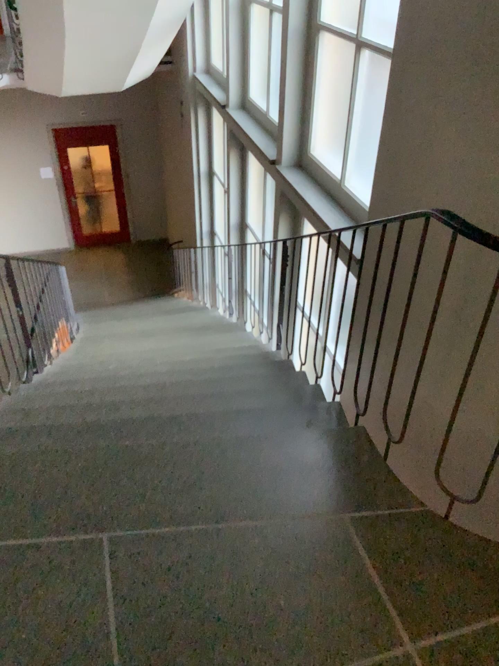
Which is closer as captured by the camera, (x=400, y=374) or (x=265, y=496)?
(x=265, y=496)

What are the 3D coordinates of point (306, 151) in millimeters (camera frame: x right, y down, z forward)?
(416, -1248, 3971)

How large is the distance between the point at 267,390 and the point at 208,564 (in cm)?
127

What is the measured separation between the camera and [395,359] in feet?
7.66

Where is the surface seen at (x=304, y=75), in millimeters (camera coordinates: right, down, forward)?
(382, -1715, 3812)

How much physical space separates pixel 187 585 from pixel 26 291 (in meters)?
2.39

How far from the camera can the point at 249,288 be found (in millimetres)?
4836

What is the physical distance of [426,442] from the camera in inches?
98.7

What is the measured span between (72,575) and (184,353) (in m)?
2.47

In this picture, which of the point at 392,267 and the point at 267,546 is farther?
the point at 392,267

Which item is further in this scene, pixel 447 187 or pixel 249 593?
pixel 447 187

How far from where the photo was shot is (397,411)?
265 cm

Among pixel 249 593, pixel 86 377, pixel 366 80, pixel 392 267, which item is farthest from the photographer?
pixel 86 377

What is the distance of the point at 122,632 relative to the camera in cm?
144

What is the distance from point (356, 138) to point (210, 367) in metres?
1.66

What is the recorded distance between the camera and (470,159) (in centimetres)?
198

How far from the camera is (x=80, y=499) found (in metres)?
1.77

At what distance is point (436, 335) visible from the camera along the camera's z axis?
2.28 m

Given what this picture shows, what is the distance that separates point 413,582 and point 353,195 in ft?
8.13

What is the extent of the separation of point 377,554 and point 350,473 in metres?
0.31

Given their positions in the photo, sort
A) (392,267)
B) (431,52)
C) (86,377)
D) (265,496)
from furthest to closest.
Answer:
(86,377) > (392,267) > (431,52) > (265,496)

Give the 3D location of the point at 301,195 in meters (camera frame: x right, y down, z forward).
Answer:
(0.38, -0.93, 3.95)

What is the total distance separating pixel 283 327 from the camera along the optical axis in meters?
3.69
